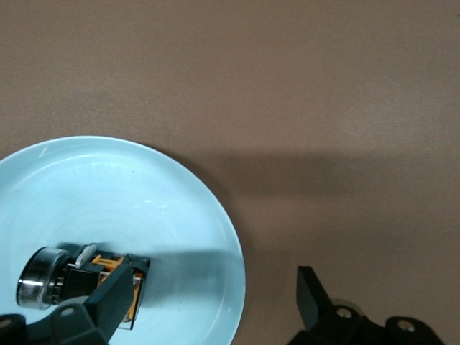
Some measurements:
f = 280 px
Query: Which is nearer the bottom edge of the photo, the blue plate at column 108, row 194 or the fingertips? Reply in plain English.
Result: The fingertips are closer to the bottom edge than the blue plate at column 108, row 194.
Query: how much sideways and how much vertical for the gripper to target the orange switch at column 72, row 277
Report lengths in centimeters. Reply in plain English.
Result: 8.1 cm to the left and 0.5 cm up in the gripper's frame.
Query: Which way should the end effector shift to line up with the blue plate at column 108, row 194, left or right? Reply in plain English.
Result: left
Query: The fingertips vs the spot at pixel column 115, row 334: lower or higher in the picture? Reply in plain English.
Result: In the picture, the fingertips appear higher than the spot at pixel column 115, row 334.
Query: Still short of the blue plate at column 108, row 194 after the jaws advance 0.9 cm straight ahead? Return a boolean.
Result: true
